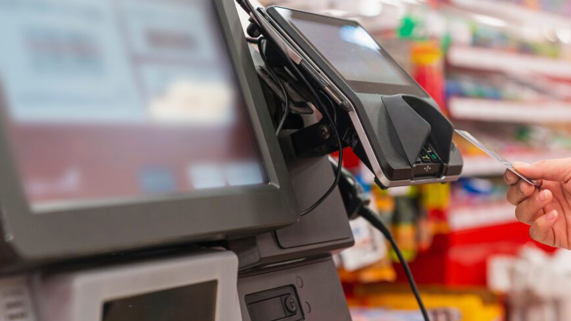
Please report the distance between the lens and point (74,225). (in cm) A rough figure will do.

65

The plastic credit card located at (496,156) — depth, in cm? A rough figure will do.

86

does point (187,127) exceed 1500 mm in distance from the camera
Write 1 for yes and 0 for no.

0

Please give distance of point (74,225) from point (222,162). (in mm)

136

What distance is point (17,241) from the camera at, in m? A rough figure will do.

0.62

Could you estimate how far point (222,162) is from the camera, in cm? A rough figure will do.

76

